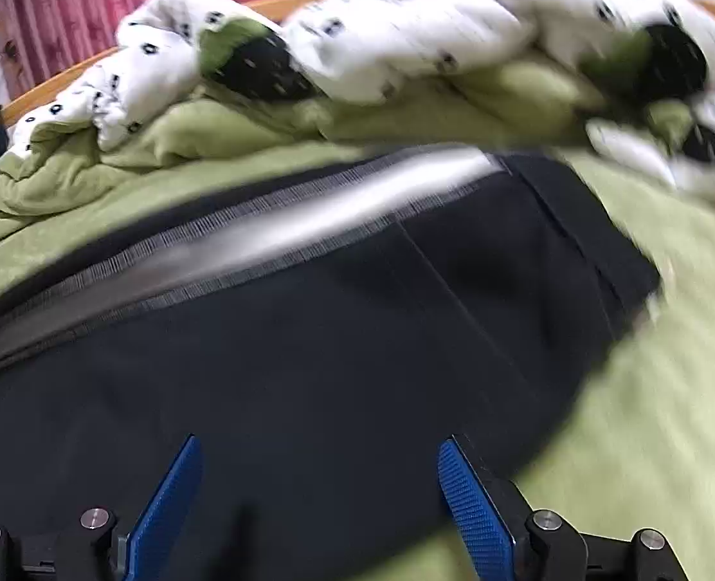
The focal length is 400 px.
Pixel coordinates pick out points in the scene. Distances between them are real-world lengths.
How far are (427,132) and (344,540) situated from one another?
1.551 ft

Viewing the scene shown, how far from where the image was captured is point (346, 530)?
129 mm

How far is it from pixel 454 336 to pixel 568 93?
409 mm

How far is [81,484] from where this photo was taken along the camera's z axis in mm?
142

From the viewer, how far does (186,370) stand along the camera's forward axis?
186 mm

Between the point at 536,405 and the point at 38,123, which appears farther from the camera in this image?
the point at 38,123

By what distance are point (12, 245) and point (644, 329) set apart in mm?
800

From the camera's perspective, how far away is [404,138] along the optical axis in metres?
0.489

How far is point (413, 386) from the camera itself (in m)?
0.173

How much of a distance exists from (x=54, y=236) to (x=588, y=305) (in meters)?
0.611

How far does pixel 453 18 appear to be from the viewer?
36.6cm

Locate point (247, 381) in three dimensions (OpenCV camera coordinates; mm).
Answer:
(-52, 43, 179)

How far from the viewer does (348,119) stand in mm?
491

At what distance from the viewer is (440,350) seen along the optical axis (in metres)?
0.187

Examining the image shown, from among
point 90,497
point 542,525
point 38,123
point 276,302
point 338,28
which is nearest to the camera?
point 542,525

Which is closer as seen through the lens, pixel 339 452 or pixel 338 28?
pixel 339 452

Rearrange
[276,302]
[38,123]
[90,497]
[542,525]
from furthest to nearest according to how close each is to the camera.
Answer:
[38,123] > [276,302] > [90,497] > [542,525]

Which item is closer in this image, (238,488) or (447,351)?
(238,488)

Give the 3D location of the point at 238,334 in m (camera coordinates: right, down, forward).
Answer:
(-0.062, 0.023, 0.200)

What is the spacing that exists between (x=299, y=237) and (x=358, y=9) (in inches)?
13.81

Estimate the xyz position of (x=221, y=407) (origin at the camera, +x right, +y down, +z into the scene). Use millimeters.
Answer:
(-62, 53, 169)

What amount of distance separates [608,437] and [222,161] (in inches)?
21.43

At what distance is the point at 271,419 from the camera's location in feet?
0.538
